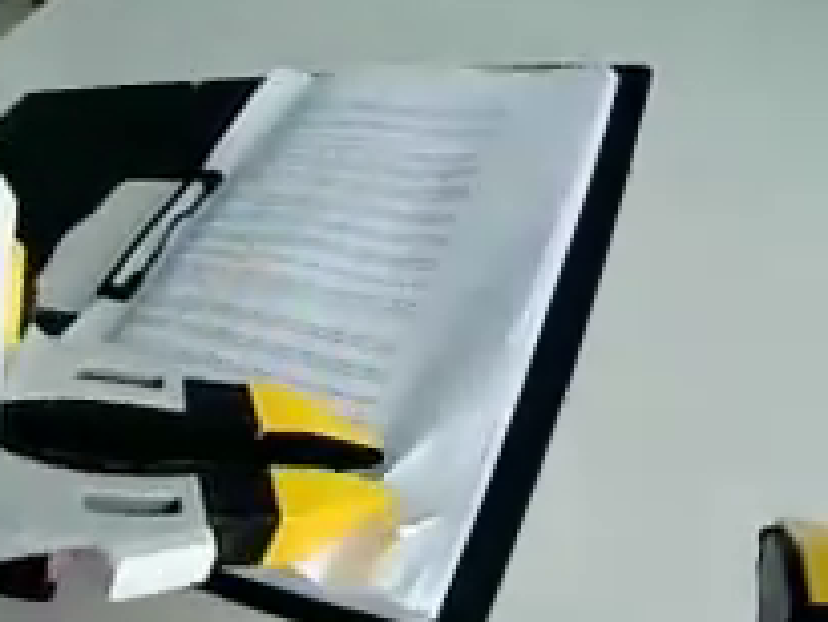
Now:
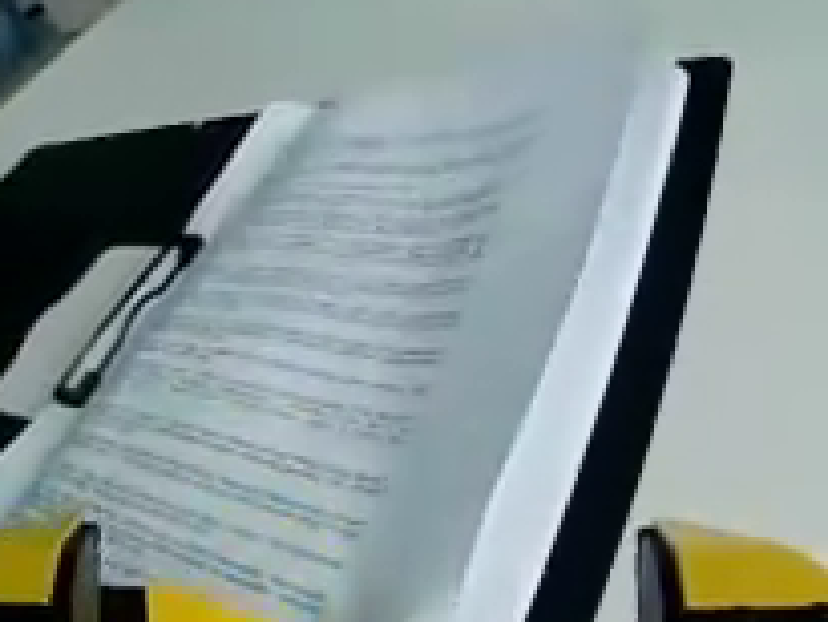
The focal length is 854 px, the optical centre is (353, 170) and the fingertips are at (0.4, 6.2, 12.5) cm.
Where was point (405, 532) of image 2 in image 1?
[417, 378]
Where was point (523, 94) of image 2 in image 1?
[491, 80]
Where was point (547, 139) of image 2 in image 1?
[513, 117]
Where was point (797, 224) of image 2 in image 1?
[707, 211]
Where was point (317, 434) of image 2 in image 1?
[342, 313]
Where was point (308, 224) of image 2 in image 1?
[318, 165]
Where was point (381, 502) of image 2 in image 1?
[396, 359]
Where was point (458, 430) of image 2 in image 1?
[450, 317]
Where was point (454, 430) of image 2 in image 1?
[447, 316]
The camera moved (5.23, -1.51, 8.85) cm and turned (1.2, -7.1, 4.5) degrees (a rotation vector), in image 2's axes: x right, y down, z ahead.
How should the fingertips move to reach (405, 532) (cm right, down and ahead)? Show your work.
In image 1: (417, 378)
Lens distortion: too large to triangulate
Depth by eye: about 19.8 cm
Right of the camera: about 1.3 cm
Down from the camera: about 9.0 cm
Offset = (right, down, depth) - fingertips = (1.3, 9.0, 19.8) - (0.4, 6.2, 12.5) = (0.9, 2.8, 7.3) cm
Would closing now pinch that exact spot? no
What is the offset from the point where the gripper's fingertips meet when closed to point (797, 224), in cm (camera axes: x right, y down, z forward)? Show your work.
In image 1: (707, 211)
Lens distortion: too large to triangulate
Depth by eye: about 23.4 cm
Right of the camera: about 13.5 cm
Down from the camera: about 1.6 cm
Offset = (right, down, depth) - fingertips = (13.5, 1.6, 23.4) - (0.4, 6.2, 12.5) = (13.1, -4.6, 10.9) cm
Would closing now pinch that exact spot? no
